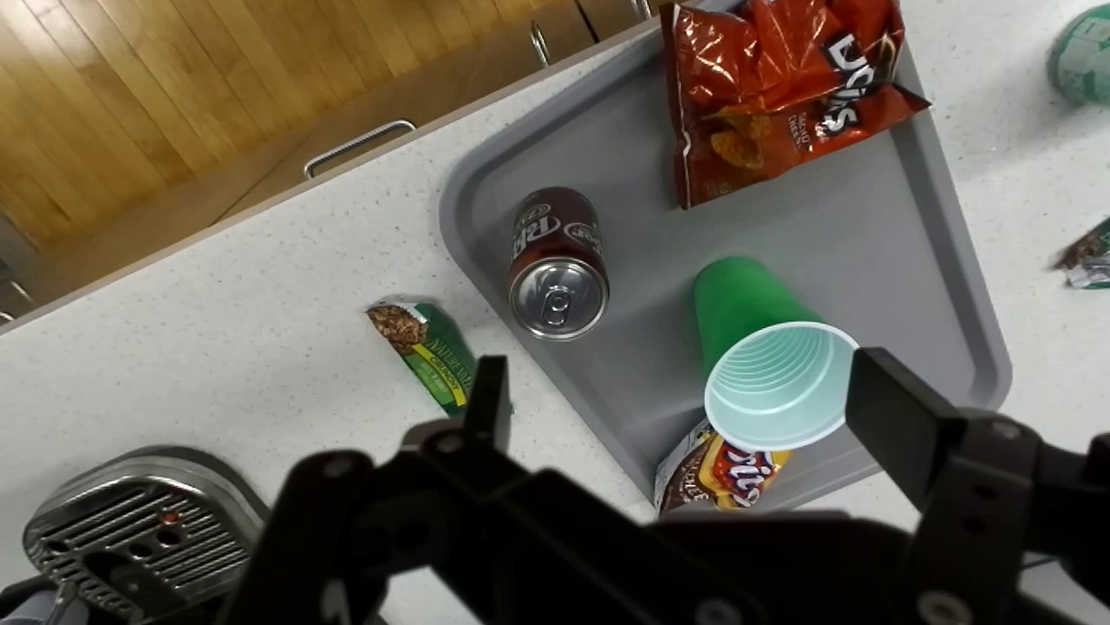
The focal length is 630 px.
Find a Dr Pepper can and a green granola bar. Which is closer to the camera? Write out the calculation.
Dr Pepper can: at (560, 259), depth ≈ 33.6 cm
Green granola bar: at (438, 355), depth ≈ 46.1 cm
Compare the depths: 33.6 < 46.1
Closer: Dr Pepper can
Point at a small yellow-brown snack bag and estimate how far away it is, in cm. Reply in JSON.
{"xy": [736, 469], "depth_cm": 52.3}
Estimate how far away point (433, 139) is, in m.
0.41
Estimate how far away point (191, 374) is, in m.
0.49
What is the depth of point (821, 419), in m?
0.38
